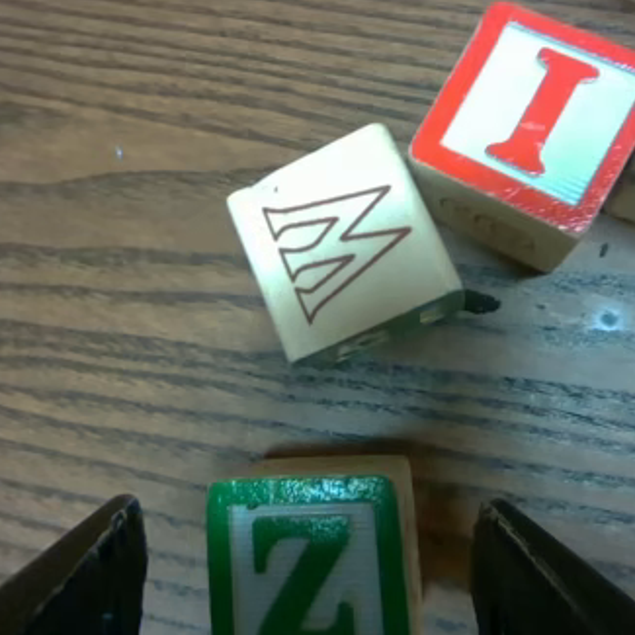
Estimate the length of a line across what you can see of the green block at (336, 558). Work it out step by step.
Real size ≈ 3.1 cm
Endpoints: (210, 565), (415, 554)
Apparent size = √((415 - 210)² + (565 - 554)²) = 205 px
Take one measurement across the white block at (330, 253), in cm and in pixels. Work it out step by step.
Real size ≈ 2.8 cm
Endpoints: (260, 284), (427, 212)
Apparent size = √((427 - 260)² + (284 - 212)²) = 182 px
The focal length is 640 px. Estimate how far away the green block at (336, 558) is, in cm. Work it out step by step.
Depth = focal length · real size / apparent size = 640 · 3.1 / 205 = 9.7 cm
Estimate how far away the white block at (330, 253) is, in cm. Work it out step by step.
Depth = focal length · real size / apparent size = 640 · 2.8 / 182 = 9.8 cm
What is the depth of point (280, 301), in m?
0.101
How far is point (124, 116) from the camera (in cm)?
14.6
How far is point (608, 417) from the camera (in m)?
0.115
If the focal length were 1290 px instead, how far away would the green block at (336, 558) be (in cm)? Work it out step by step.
Depth = focal length · real size / apparent size = 1290 · 3.1 / 205 = 19.5 cm
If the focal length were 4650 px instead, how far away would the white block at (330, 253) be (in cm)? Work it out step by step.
Depth = focal length · real size / apparent size = 4650 · 2.8 / 182 = 71.5 cm
